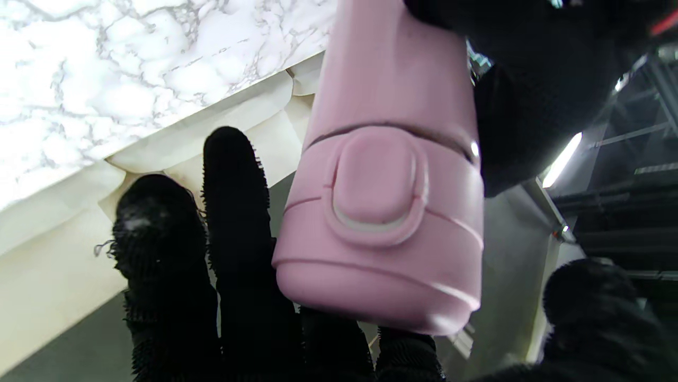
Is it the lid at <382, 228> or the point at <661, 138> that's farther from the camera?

Looks like the point at <661, 138>.

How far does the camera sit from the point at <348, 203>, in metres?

That's 0.080 m.

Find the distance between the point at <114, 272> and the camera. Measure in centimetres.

The depth is 48.3 cm.

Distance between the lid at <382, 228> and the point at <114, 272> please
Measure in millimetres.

Just about 568 mm.

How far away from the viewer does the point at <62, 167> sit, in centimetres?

The camera is 35.5 cm from the point at <62, 167>.

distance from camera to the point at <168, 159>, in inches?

Looks like 22.5 in.

